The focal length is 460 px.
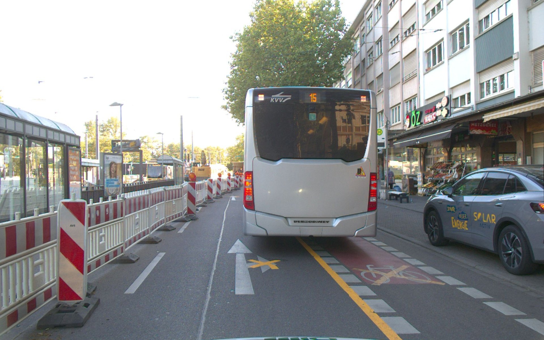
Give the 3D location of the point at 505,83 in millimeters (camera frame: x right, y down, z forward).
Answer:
(9352, -3273, 18713)

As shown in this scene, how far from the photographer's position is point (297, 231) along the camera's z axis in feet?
26.8

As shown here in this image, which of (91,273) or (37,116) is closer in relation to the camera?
(91,273)

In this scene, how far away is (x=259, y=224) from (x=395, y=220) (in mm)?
7614

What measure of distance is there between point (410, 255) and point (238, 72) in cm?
3860

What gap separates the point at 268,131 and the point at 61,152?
7.71 m

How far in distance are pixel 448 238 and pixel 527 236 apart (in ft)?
8.94

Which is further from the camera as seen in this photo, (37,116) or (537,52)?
(537,52)

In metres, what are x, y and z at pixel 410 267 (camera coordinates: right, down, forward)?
(2.22, 1.58, 7.55)

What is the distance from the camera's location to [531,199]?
6.70 meters

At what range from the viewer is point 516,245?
23.0 ft

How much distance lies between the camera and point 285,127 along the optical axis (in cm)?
821

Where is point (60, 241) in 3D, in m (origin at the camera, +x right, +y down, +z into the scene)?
(-2.24, 0.74, 4.76)

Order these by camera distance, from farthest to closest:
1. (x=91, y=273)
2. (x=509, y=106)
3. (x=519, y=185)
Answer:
(x=509, y=106) → (x=519, y=185) → (x=91, y=273)

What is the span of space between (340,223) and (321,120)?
179 centimetres

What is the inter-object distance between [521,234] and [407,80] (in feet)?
83.2

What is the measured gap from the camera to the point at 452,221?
29.7ft

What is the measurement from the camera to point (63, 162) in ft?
42.9

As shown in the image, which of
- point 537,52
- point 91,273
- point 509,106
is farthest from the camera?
point 537,52

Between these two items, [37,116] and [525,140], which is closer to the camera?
[37,116]

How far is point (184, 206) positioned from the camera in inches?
591

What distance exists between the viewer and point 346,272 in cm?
712

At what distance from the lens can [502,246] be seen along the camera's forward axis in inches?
291
